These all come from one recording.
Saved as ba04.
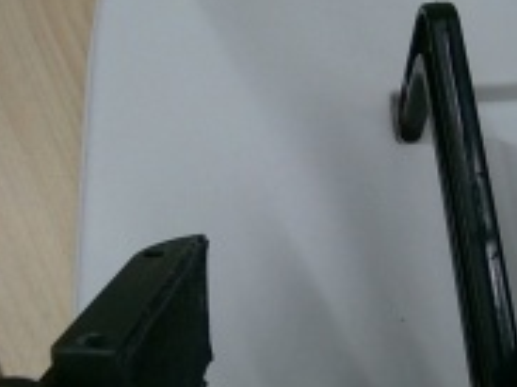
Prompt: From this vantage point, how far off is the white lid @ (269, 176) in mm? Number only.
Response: 162

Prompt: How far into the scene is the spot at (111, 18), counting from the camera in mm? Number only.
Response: 185

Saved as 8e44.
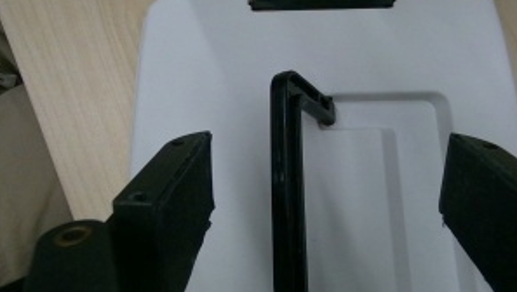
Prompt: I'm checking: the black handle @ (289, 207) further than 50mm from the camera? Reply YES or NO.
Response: YES.

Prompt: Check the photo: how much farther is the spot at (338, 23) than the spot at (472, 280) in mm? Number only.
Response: 24

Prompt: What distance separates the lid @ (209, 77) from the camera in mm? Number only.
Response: 174

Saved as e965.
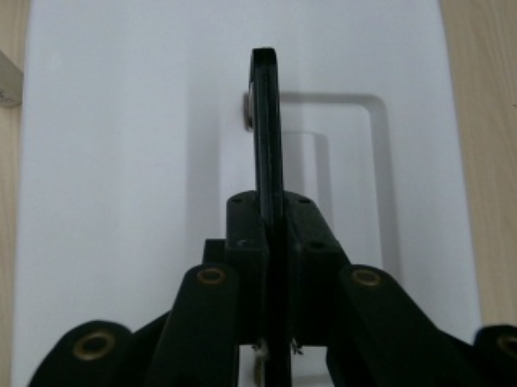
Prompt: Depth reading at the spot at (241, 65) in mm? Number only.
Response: 127

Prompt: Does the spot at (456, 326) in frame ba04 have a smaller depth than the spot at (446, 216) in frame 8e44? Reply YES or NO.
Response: NO.

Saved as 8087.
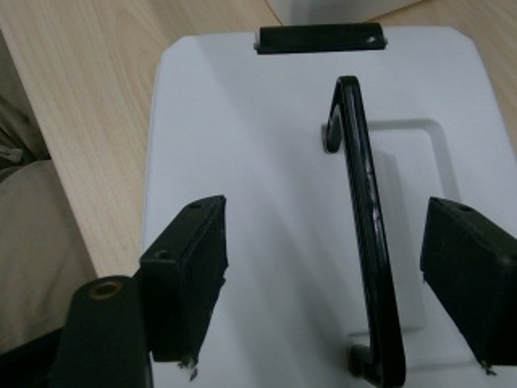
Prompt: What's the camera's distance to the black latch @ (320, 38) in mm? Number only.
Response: 185

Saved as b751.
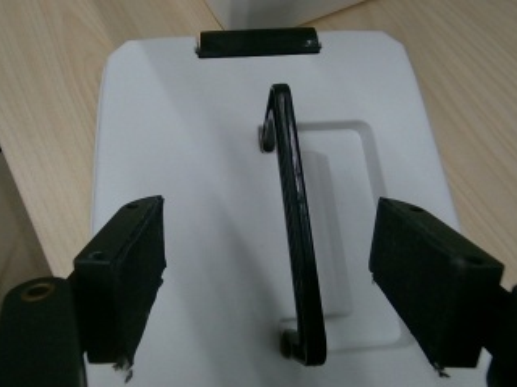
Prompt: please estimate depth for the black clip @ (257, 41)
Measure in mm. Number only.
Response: 198

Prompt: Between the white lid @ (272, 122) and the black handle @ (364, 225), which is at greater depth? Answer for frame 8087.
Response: white lid

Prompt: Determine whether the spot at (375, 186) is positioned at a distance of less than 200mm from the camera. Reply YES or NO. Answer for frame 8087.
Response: YES.

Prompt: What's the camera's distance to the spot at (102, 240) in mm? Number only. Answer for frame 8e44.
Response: 67

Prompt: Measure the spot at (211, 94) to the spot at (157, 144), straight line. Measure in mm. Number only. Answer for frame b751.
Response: 40

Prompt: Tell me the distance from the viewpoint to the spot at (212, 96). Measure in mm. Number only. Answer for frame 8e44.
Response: 173

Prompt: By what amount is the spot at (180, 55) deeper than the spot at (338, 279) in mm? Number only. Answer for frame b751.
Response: 26

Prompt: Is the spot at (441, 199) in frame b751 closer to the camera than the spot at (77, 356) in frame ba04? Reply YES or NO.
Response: NO.

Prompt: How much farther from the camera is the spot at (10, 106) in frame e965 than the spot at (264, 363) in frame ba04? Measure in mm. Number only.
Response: 110

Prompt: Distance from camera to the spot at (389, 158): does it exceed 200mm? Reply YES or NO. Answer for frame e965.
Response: NO.

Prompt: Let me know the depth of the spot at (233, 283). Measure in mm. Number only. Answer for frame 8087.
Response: 148

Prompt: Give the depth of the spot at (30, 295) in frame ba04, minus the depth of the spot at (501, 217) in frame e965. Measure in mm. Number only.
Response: -136

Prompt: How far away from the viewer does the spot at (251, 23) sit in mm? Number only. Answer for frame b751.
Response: 210

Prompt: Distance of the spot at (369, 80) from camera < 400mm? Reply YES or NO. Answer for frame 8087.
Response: YES.

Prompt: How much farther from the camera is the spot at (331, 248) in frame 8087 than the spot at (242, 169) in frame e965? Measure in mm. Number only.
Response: 34

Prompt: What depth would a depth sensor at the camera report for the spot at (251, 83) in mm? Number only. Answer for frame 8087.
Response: 179

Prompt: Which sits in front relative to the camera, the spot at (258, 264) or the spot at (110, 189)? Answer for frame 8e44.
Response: spot at (258, 264)

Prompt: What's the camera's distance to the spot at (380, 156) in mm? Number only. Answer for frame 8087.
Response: 166

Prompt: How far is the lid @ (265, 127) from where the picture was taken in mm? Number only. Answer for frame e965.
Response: 88

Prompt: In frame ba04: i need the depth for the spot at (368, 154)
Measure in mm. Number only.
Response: 161

